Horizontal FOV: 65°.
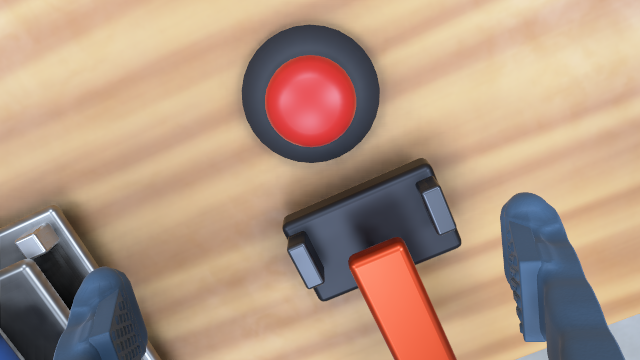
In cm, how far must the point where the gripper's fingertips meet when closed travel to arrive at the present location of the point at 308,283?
22.4

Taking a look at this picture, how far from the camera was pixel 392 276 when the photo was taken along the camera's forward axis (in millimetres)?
366

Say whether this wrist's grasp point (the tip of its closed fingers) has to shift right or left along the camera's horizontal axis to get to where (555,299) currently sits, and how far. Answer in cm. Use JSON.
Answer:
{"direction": "right", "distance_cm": 5.5}

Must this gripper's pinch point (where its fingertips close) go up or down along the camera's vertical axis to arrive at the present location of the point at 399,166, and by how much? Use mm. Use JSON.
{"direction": "up", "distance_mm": 42}

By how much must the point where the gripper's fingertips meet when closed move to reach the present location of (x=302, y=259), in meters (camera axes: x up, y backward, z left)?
(-0.030, -0.212, 0.013)

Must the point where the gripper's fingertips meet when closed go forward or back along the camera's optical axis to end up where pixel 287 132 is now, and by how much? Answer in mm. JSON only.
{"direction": "forward", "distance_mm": 196}

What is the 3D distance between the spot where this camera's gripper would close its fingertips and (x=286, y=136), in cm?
21.1

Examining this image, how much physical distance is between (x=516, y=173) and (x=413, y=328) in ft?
0.53

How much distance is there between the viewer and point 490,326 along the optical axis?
18.91 inches

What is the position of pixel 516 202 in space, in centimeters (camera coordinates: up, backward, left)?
(-0.7, -15.6, -6.1)

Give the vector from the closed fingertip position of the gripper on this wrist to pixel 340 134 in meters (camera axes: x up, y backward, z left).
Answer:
(0.066, -0.205, -0.016)

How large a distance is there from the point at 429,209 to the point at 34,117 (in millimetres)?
325

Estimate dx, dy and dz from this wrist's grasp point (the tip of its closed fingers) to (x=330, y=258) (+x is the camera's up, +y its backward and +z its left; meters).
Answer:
(-0.033, -0.238, -0.009)

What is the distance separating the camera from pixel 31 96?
0.41m

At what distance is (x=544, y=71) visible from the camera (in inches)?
15.92

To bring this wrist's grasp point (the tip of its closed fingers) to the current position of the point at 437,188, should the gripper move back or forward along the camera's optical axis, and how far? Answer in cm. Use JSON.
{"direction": "forward", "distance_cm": 19.5}

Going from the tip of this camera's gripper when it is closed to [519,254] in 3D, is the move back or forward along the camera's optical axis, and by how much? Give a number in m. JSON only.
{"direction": "back", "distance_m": 0.039}

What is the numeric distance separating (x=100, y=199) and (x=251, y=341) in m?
0.19

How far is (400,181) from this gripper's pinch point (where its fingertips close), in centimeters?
22.9

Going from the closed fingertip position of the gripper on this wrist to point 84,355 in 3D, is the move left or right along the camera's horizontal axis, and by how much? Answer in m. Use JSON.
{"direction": "left", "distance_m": 0.061}
